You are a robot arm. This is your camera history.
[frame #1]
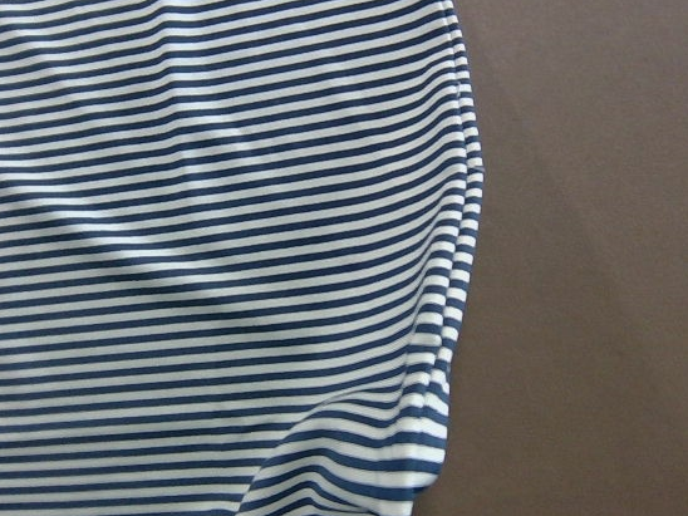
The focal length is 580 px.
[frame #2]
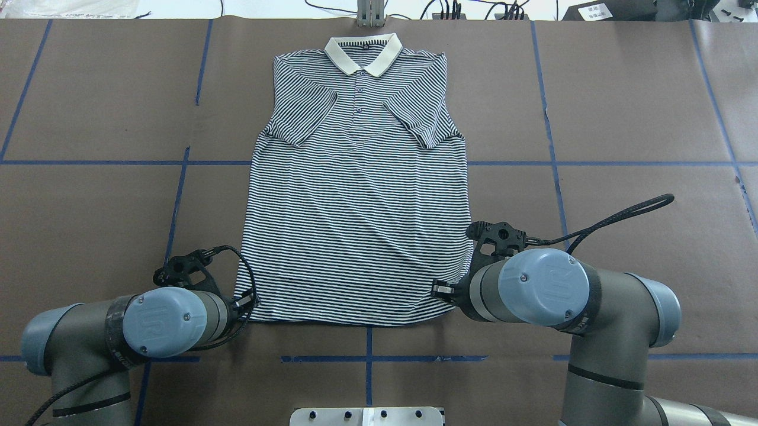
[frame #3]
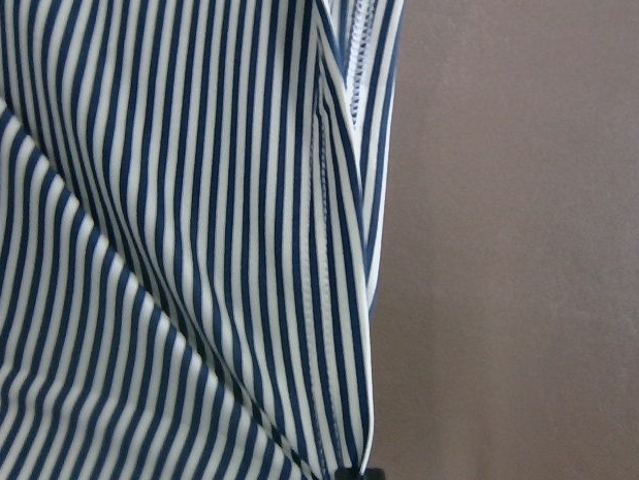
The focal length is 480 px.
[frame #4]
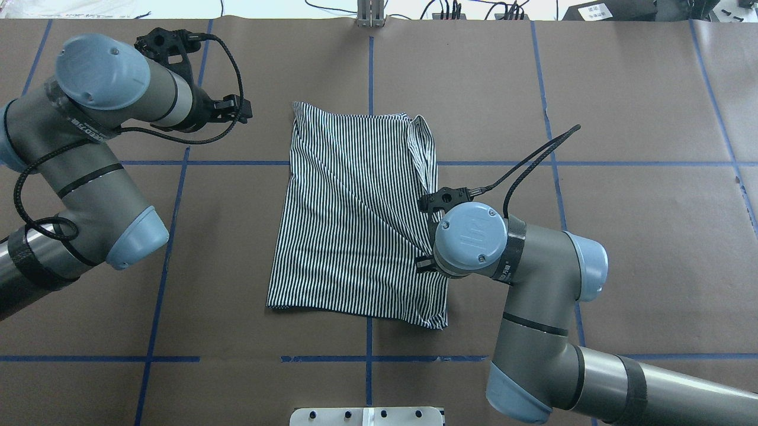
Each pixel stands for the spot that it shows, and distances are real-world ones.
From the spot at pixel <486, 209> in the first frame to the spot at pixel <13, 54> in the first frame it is 21.4 cm.
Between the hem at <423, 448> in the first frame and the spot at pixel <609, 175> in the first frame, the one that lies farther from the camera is the spot at pixel <609, 175> in the first frame.
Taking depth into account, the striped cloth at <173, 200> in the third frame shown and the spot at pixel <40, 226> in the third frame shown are 4.9 cm apart.
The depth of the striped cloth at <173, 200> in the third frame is 17.4 cm.
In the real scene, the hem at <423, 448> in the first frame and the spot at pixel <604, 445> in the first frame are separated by 7.7 cm, point to point.
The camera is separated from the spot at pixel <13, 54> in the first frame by 25.2 cm.
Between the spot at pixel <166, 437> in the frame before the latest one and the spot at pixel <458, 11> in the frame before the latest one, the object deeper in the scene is the spot at pixel <458, 11> in the frame before the latest one.
